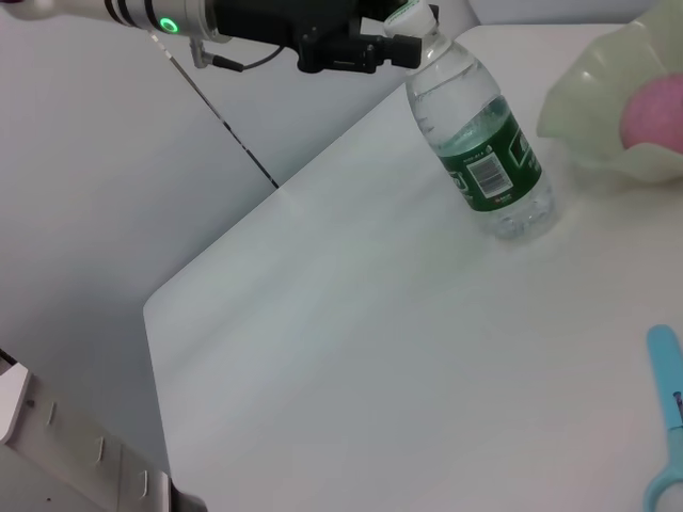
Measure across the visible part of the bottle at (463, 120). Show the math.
Physical size ≈ 5.9 cm
Edge pixels: (427, 140), (505, 99)
Apparent size = √((505 - 427)² + (140 - 99)²) = 88 px
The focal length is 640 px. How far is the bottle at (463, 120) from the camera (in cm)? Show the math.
Distance from the camera = focal length × physical size / apparent size = 640 × 5.9 / 88 = 42.9 cm
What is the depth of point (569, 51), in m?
0.674
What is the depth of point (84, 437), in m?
1.605
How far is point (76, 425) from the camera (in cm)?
161.7
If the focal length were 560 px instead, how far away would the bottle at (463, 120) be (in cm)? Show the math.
Distance from the camera = focal length × physical size / apparent size = 560 × 5.9 / 88 = 37.5 cm
